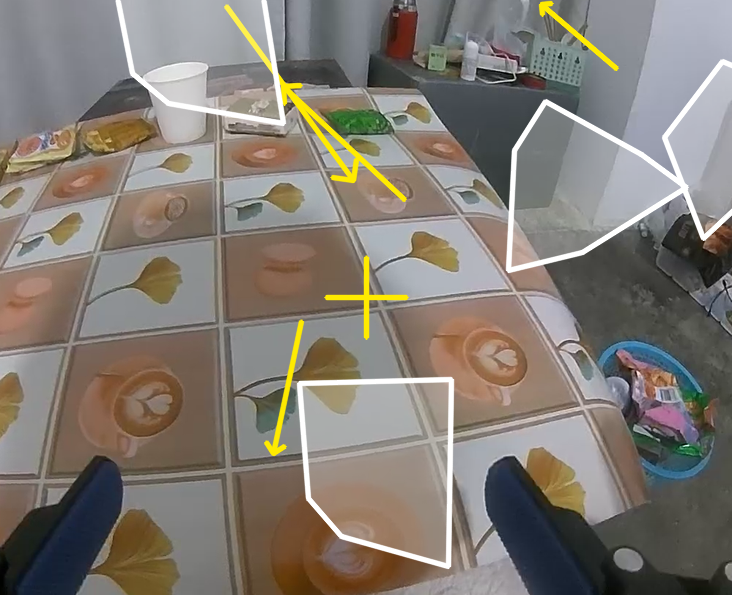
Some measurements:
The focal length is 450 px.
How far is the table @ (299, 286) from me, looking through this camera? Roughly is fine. 258 millimeters.
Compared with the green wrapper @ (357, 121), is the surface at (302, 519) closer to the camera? Yes.
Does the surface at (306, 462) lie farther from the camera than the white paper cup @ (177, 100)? No.
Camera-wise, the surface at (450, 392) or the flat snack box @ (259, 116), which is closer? The surface at (450, 392).
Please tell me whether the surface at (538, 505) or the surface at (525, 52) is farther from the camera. The surface at (525, 52).
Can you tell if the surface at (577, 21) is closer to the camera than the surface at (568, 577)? No.
